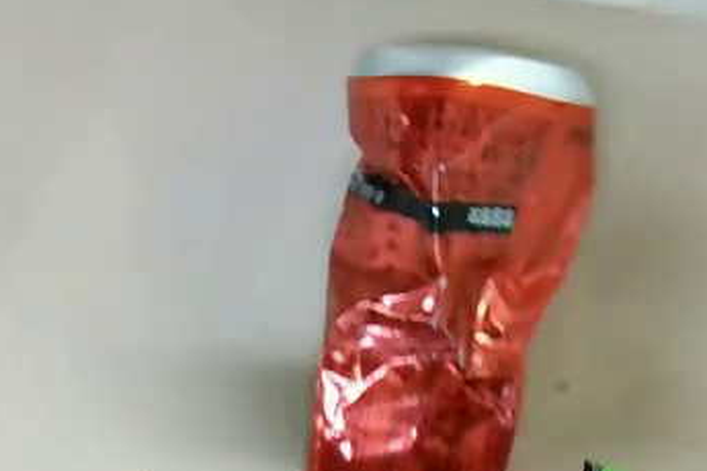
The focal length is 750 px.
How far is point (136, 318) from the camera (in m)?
0.200
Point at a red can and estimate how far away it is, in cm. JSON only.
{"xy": [470, 183], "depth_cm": 12.8}
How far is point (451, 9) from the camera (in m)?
0.168
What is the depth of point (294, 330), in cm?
19.3
